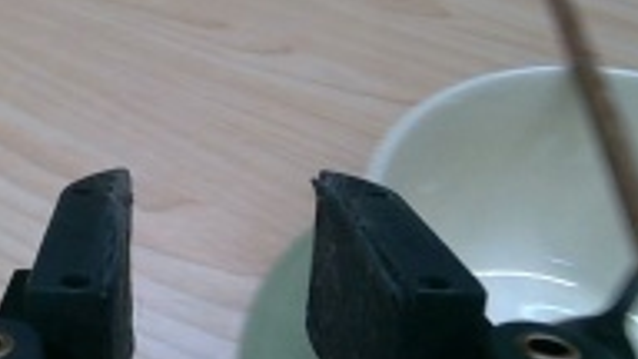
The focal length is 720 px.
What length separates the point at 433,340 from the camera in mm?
77

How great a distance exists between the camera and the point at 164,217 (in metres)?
0.242

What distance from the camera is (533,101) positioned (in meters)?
0.203

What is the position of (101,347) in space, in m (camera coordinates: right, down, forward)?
(-0.022, 0.017, 0.070)

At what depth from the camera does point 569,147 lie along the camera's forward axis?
8.29 inches

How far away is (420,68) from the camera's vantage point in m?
0.316

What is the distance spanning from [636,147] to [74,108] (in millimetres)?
190

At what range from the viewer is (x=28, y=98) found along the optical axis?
277 millimetres

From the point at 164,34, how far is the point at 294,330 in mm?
161

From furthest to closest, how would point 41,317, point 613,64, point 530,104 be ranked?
point 613,64 > point 530,104 > point 41,317

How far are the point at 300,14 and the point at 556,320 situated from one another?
0.182 m

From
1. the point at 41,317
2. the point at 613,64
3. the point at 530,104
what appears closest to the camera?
the point at 41,317

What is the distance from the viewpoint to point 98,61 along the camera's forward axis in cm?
29.8

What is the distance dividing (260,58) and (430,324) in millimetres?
246

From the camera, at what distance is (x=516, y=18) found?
0.349m

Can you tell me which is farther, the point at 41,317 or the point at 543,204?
the point at 543,204

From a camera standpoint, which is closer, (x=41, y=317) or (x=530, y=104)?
(x=41, y=317)

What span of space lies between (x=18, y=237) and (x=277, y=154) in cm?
9.8

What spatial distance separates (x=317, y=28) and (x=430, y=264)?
259 millimetres

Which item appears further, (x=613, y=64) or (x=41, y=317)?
(x=613, y=64)

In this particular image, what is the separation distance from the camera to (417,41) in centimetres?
33.0

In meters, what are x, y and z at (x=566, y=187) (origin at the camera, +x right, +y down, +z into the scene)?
(0.065, 0.003, 0.215)

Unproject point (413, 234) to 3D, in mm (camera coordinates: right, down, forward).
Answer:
(10, 7, 88)
